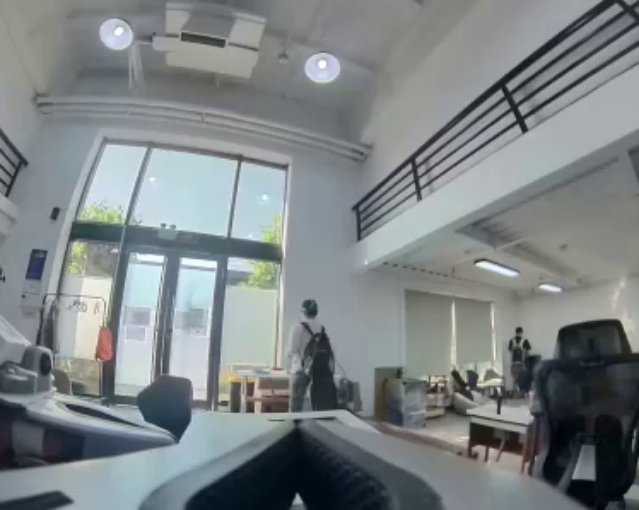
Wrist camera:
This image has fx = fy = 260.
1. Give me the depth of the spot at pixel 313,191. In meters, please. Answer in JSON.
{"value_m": 4.831}
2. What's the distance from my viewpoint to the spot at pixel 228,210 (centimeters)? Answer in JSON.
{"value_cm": 435.8}
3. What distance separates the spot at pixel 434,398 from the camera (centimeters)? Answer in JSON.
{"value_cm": 451.2}
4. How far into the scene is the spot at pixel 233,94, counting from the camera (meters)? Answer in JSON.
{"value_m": 4.565}
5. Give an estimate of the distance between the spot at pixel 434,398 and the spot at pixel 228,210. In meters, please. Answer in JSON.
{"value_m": 5.402}
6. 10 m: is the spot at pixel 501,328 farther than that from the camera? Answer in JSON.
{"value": false}
